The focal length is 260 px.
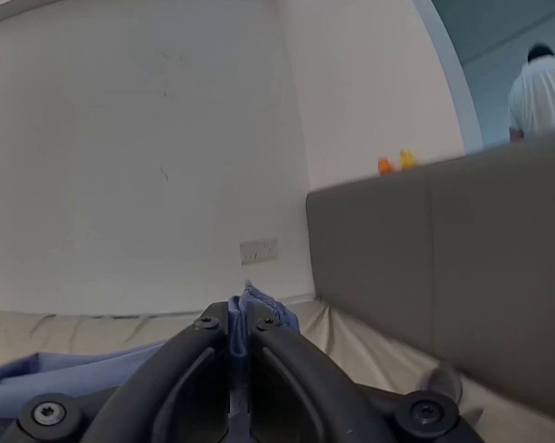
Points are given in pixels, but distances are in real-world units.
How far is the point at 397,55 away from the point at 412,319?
70.7 cm

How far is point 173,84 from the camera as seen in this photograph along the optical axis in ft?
3.48

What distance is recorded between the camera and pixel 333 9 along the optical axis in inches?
30.40

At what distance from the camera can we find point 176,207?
108.0cm

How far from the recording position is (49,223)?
2.928 ft

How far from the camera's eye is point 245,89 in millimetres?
1165

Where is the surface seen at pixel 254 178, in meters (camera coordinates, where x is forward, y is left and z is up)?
(1.182, 0.104, 0.195)

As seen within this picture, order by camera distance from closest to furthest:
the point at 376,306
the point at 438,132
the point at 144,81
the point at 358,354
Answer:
the point at 438,132 < the point at 358,354 < the point at 376,306 < the point at 144,81

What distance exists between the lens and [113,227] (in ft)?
3.27

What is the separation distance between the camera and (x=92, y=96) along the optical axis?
0.94 meters

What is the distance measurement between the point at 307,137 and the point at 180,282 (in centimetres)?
89.5

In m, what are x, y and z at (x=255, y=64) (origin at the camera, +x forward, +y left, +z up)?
(1.177, 0.093, 0.802)

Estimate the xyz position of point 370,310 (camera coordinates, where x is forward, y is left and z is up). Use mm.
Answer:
(800, -308, -291)

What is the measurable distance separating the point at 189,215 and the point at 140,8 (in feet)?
4.00

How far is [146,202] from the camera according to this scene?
1.04m

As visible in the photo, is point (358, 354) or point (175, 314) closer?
point (358, 354)

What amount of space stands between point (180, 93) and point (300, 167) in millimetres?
680

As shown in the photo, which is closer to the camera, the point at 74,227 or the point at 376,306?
the point at 376,306

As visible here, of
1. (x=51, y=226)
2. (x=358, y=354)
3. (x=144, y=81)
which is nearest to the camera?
(x=358, y=354)

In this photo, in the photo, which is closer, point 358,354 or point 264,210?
point 358,354

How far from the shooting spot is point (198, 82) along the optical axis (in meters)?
1.10

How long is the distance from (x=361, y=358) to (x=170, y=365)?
0.72 metres

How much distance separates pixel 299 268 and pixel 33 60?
6.116ft
